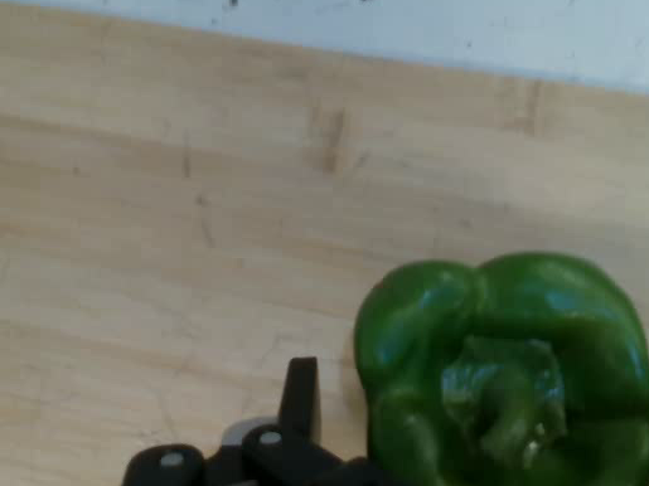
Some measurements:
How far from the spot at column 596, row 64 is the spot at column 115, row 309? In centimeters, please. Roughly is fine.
20 cm

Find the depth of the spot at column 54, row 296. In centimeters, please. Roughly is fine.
27 cm

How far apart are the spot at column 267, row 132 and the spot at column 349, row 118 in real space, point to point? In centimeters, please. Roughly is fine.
3 cm

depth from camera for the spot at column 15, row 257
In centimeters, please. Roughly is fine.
27 cm

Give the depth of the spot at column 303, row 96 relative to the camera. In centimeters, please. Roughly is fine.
28 cm

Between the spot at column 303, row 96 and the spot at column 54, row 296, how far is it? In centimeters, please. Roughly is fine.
11 cm

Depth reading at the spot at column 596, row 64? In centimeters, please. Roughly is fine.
29 cm

